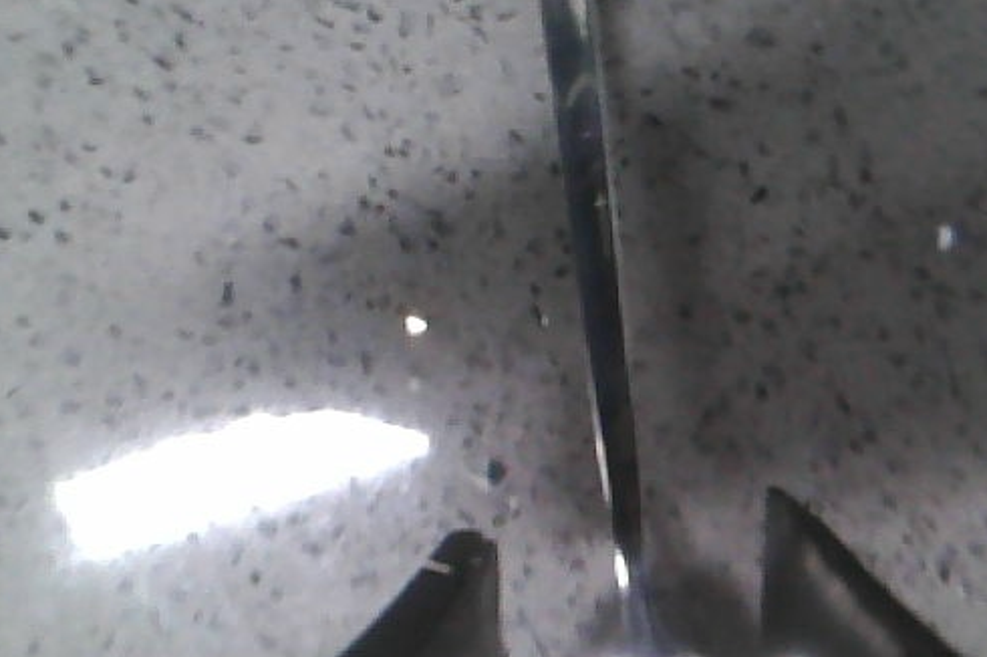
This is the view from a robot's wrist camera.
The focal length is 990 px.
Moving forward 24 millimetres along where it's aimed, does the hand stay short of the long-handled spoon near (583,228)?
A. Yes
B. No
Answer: A. Yes
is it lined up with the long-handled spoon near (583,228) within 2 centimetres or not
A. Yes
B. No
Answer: B. No
